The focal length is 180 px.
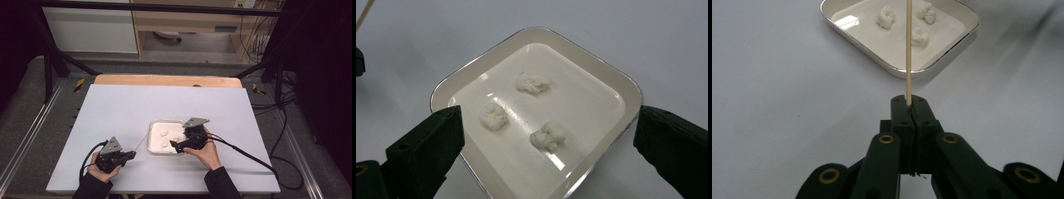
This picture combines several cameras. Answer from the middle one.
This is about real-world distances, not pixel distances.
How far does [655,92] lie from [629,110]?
0.042 m

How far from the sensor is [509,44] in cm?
20.6

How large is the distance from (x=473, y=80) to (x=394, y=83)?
9.6 cm

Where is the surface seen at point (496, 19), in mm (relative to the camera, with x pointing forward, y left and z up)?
(257, 50, 114)

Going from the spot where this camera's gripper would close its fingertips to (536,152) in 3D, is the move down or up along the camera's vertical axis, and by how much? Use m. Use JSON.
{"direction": "down", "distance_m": 0.037}

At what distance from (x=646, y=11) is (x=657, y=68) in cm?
10.4

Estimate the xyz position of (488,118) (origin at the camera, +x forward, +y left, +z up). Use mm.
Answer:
(156, 37, -17)

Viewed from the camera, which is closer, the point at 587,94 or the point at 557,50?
the point at 587,94

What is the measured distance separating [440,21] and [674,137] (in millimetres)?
302

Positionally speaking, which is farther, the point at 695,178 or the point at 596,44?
the point at 596,44

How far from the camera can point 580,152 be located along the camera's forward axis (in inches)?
5.72

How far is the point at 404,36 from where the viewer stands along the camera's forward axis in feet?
0.830

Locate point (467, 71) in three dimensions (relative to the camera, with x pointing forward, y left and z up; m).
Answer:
(0.188, 0.067, 0.029)

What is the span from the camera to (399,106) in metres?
0.187

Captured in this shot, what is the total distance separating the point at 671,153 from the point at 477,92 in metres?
0.163

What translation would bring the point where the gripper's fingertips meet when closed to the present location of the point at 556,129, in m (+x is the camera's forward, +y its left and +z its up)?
(0.030, -0.011, -0.017)

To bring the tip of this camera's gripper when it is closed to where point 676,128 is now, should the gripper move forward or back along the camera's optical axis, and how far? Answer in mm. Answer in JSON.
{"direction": "back", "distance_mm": 45}

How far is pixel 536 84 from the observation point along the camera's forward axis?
0.556 feet

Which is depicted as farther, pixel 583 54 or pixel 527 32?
pixel 527 32

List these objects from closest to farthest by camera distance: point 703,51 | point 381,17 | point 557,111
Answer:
point 557,111
point 703,51
point 381,17

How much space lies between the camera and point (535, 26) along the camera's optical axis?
0.794 feet

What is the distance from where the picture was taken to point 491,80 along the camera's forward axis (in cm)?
19.4

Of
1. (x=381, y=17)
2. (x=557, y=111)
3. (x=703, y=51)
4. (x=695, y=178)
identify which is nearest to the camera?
(x=695, y=178)

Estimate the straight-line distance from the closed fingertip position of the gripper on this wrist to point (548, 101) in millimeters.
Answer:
63

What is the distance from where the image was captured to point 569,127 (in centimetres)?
15.8

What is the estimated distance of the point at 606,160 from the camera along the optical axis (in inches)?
5.63

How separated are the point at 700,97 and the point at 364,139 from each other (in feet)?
1.043
